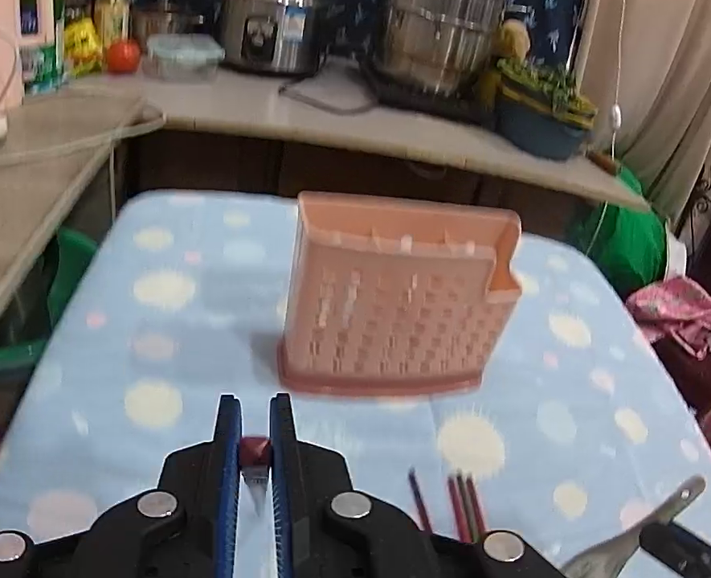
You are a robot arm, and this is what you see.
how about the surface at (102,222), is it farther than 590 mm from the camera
yes
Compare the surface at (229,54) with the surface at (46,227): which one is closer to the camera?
the surface at (46,227)
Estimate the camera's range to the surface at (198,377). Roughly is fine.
381 mm
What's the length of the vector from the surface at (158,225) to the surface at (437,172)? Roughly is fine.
606 mm
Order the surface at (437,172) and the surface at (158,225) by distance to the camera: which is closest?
the surface at (158,225)
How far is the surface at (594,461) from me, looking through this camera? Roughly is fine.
394 mm
